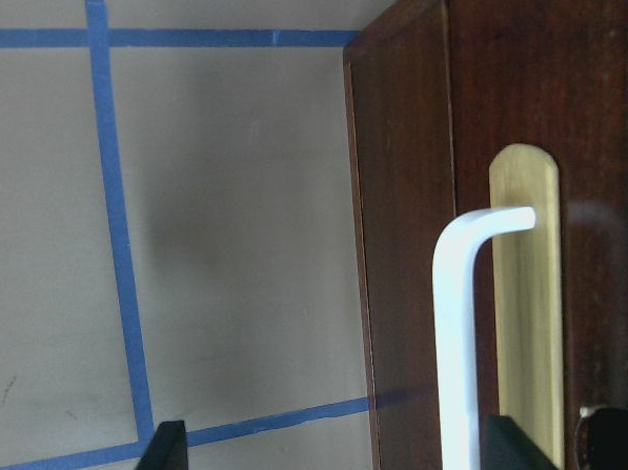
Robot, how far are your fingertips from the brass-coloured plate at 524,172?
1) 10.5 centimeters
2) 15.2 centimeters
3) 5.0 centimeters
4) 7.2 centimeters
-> 1
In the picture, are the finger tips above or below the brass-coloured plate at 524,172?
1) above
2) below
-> 2
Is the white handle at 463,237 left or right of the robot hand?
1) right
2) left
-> 1
